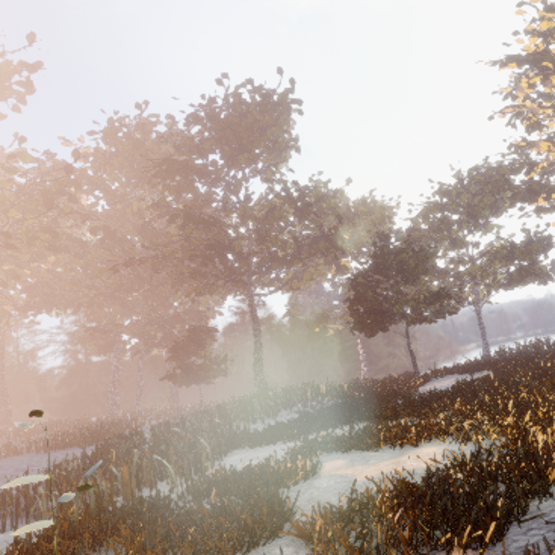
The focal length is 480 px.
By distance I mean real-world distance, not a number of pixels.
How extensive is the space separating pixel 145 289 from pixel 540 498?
185 feet

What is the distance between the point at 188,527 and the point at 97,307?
172 ft

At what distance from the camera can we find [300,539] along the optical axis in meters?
6.82

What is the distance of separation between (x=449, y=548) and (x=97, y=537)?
5.98 m

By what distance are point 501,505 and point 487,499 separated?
347 millimetres

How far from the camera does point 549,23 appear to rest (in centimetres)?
3940

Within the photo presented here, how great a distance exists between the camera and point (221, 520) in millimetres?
7289

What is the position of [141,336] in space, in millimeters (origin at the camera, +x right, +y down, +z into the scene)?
(-15180, 6648, 58602)

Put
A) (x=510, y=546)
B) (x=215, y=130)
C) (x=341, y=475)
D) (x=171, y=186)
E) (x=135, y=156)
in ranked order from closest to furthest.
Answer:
(x=510, y=546) < (x=341, y=475) < (x=215, y=130) < (x=171, y=186) < (x=135, y=156)

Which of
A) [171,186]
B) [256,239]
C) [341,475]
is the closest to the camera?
[341,475]

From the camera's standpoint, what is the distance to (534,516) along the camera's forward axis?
17.8 ft

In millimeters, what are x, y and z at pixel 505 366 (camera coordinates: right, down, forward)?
(11233, 4331, 22518)

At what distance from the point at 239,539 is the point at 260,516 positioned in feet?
2.30

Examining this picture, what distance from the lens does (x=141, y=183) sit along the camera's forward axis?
58468mm

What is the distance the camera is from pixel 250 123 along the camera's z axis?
3995 cm

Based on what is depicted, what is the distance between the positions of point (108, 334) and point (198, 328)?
667 inches

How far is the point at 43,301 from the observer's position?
178ft

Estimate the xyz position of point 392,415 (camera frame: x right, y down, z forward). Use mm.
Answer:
(3755, 4371, 15252)

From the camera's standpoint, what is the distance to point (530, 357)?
2573 cm

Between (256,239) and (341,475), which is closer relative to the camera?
(341,475)

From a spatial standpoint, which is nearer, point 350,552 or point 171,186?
point 350,552

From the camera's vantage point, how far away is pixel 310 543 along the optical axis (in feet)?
21.5
